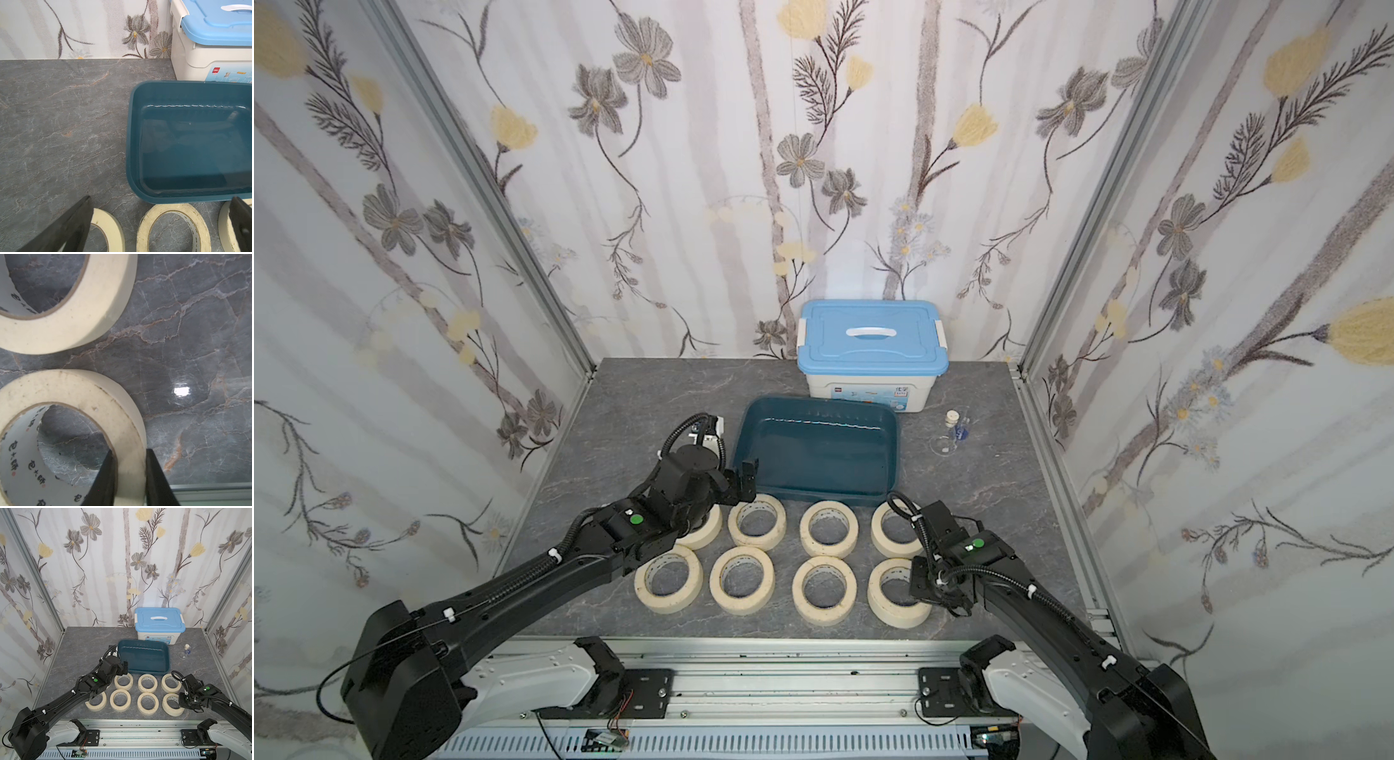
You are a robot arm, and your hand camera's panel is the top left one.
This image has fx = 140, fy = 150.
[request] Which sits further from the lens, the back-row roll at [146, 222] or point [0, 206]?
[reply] Farther: point [0, 206]
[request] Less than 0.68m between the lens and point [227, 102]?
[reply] yes
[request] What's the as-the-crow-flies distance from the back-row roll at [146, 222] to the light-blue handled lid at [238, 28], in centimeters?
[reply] I get 37.7cm.
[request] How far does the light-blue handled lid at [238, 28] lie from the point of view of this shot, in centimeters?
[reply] It's 23.5cm away.
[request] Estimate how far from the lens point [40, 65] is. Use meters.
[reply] About 0.503m from the camera.
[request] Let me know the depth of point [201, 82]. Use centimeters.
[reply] Estimated at 30.9cm.
